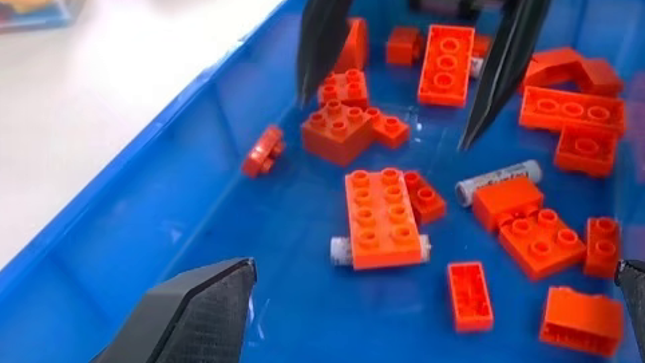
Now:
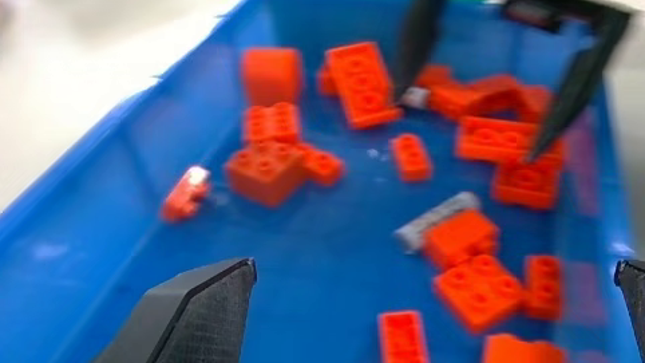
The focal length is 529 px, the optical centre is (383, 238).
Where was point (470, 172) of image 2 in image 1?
[533, 138]
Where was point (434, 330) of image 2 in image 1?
[496, 281]
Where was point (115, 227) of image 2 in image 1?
[204, 176]
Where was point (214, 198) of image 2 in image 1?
[291, 156]
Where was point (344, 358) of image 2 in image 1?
[412, 302]
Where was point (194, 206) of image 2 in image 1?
[272, 163]
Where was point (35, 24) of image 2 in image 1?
out of view
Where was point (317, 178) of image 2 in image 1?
[386, 140]
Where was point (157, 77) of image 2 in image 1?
[241, 40]
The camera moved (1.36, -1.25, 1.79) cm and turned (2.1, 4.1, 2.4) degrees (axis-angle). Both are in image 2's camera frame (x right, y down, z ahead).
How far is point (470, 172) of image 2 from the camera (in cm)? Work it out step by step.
Match in image 1: (533, 138)
Lens distortion: small
With the camera's turn undone = (533, 138) rotated by (-2.1, -4.1, -2.4) degrees = (488, 154)
Shift in x = 488 − 470 = 18 px
Pixels from centre = 488 − 383 = 105 px
Depth = (focal length × move right − pixels from centre × move ahead) ÷ shift = (529 × 1.36 − 105 × 1.79) ÷ 18 = (719.44 − 187.95) ÷ 18 = 531.49 ÷ 18 = 29.5 cm
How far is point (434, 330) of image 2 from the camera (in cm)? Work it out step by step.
Match in image 1: (496, 281)
Lens distortion: small
With the camera's turn undone = (496, 281) rotated by (-2.1, -4.1, -2.4) degrees = (459, 296)
Shift in y = 296 − 330 = -34 px
Pixels from centre = 296 − 238 = 58 px
Depth = (focal length × move down − pixels from centre × move ahead) ÷ shift = (529 × (-1.25) − 58 × 1.79) ÷ (-34) = (-661.25 − 103.82) ÷ (-34) = -765.07 ÷ (-34) = 22.5 cm
